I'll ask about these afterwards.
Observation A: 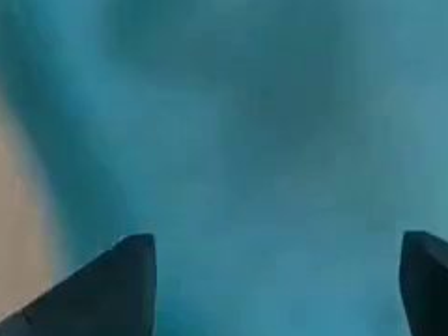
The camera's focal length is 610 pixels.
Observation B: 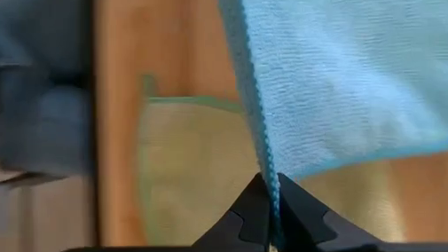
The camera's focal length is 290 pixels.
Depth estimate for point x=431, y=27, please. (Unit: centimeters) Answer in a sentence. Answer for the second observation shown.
It's roughly 15.1 cm from the lens.
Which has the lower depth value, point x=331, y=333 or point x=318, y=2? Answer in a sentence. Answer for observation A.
Point x=331, y=333 sits closer.
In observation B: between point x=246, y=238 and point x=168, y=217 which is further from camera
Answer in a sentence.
Point x=168, y=217 is more distant.
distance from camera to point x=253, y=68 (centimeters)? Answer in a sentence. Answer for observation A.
The depth is 16.8 cm.
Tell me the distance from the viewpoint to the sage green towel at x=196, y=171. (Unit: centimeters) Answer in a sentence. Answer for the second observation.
It's roughly 21.4 cm from the lens.
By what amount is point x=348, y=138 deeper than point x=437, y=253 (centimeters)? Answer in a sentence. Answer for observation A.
That's about 6.6 cm.
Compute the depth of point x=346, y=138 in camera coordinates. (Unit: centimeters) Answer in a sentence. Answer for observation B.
It's roughly 15.3 cm from the lens.
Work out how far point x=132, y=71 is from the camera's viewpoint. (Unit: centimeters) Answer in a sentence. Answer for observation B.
I'd say 23.8 cm.
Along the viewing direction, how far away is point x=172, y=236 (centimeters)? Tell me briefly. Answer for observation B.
About 22.6 cm.
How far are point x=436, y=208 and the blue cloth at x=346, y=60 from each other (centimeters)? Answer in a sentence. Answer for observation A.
They're about 4.7 cm apart.
